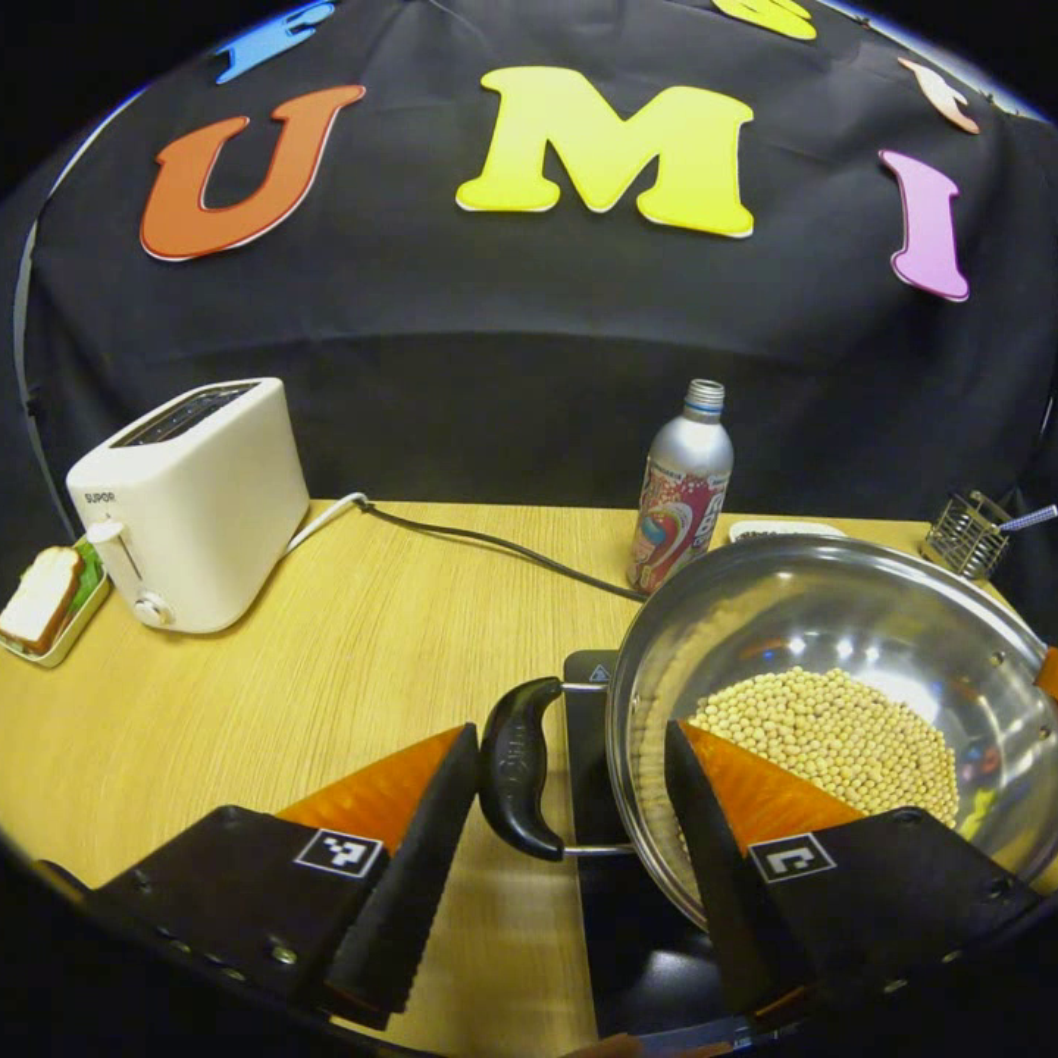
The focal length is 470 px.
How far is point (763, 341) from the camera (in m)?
0.492
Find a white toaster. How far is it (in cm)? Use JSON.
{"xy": [187, 500], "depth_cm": 22.5}
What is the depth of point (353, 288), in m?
0.423
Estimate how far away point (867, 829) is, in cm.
7.0
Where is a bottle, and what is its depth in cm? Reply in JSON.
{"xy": [679, 500], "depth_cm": 31.6}
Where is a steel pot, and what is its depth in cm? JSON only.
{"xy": [828, 610], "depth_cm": 22.7}
